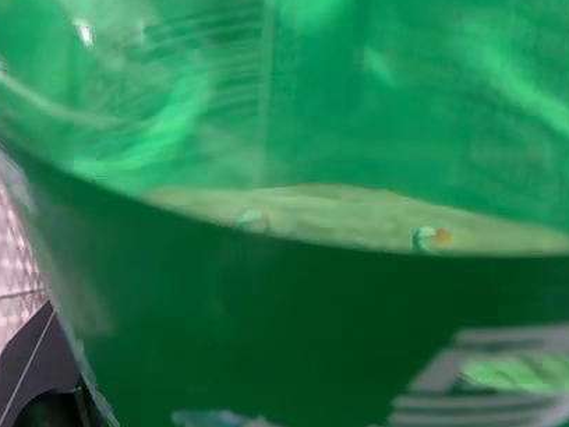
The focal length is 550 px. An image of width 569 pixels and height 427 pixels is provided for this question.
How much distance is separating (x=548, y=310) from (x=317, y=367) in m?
0.021

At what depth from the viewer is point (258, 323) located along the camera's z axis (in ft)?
0.159

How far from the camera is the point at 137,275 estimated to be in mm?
51

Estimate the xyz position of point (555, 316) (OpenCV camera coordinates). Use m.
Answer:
(0.024, 0.009, 0.049)

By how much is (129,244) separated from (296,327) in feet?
0.054

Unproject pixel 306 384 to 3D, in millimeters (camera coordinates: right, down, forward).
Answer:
(2, 16, 52)

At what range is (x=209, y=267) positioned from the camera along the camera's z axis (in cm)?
4.6

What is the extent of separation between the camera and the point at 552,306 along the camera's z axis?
48mm

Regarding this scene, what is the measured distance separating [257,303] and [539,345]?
0.085ft

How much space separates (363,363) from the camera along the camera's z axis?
4.8 cm

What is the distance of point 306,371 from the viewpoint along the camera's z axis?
50 mm

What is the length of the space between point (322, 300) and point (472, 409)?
0.019 m

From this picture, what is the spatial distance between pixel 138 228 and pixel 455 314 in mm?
28

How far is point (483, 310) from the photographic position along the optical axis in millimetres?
46

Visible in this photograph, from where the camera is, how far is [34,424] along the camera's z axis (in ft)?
0.205

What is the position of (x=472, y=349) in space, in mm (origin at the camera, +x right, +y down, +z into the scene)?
(16, 12, 48)

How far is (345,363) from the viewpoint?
49mm
